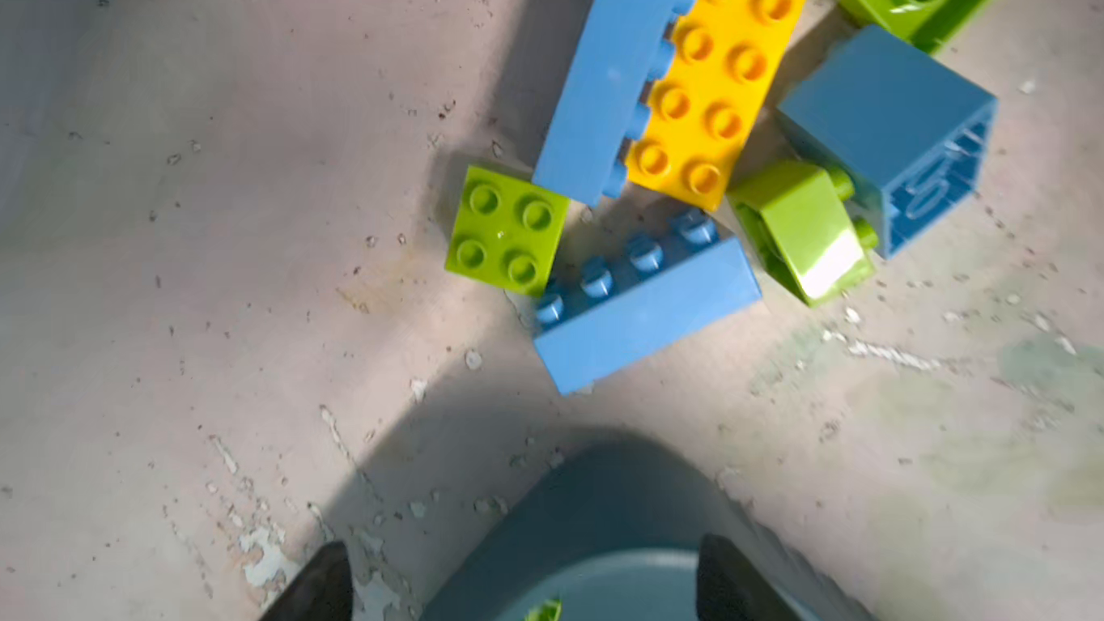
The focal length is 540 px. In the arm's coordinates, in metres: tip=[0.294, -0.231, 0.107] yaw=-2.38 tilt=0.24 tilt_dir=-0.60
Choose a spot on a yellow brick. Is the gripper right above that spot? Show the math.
Yellow brick: pixel (734, 33)
Where the gripper would land: (532, 329)
Offset right in the picture ~ 0.057 m
Offset up in the picture ~ 0.090 m
Picture right, in the arm's axes = (cos(yaw), sin(yaw)) = (cos(-2.38), sin(-2.38)) = (-0.724, -0.690)
Picture up, in the arm's axes = (-sin(yaw), cos(yaw)) = (0.690, -0.724)
Move = offset right * picture right + offset up * picture up = 0.057 * (-0.724, -0.690) + 0.090 * (0.690, -0.724) = (0.021, -0.104) m
New position = tip + move = (0.294, -0.231) + (0.021, -0.104) = (0.315, -0.335) m
Distance to move = sqrt(0.021**2 + (-0.104)**2) = 0.106 m
Lined up (within 0.02 m)? 0.106 >= 0.02, so no
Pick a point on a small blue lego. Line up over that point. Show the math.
Small blue lego: pixel (643, 299)
Where the gripper would land: (532, 329)
Offset right in the picture ~ 0.032 m
Offset up in the picture ~ 0.021 m
Picture right, in the arm's axes = (cos(yaw), sin(yaw)) = (cos(-2.38), sin(-2.38)) = (-0.724, -0.690)
Picture up, in the arm's axes = (-sin(yaw), cos(yaw)) = (0.690, -0.724)
Move = offset right * picture right + offset up * picture up = 0.032 * (-0.724, -0.690) + 0.021 * (0.690, -0.724) = (-0.009, -0.037) m
New position = tip + move = (0.294, -0.231) + (-0.009, -0.037) = (0.285, -0.268) m
Distance to move = sqrt((-0.009)**2 + (-0.037)**2) = 0.038 m
Lined up to begin with (within 0.02 m)? 0.038 >= 0.02, so no
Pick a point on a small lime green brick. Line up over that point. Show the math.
Small lime green brick: pixel (507, 229)
Where the gripper would land: (532, 329)
Offset right in the picture ~ -0.007 m
Offset up in the picture ~ 0.037 m
Picture right, in the arm's axes = (cos(yaw), sin(yaw)) = (cos(-2.38), sin(-2.38)) = (-0.724, -0.690)
Picture up, in the arm's axes = (-sin(yaw), cos(yaw)) = (0.690, -0.724)
Move = offset right * picture right + offset up * picture up = -0.007 * (-0.724, -0.690) + 0.037 * (0.690, -0.724) = (0.031, -0.022) m
New position = tip + move = (0.294, -0.231) + (0.031, -0.022) = (0.325, -0.253) m
Distance to move = sqrt(0.031**2 + (-0.022)**2) = 0.038 m
Lined up to begin with (within 0.02 m)? 0.038 >= 0.02, so no
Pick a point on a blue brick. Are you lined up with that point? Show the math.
Blue brick: pixel (885, 114)
Where the gripper would land: (532, 329)
Offset right in the picture ~ 0.093 m
Offset up in the picture ~ 0.070 m
Picture right, in the arm's axes = (cos(yaw), sin(yaw)) = (cos(-2.38), sin(-2.38)) = (-0.724, -0.690)
Picture up, in the arm's axes = (-sin(yaw), cos(yaw)) = (0.690, -0.724)
Move = offset right * picture right + offset up * picture up = 0.093 * (-0.724, -0.690) + 0.070 * (0.690, -0.724) = (-0.019, -0.115) m
New position = tip + move = (0.294, -0.231) + (-0.019, -0.115) = (0.275, -0.346) m
Distance to move = sqrt((-0.019)**2 + (-0.115)**2) = 0.117 m
Lined up (within 0.02 m)? 0.117 >= 0.02, so no
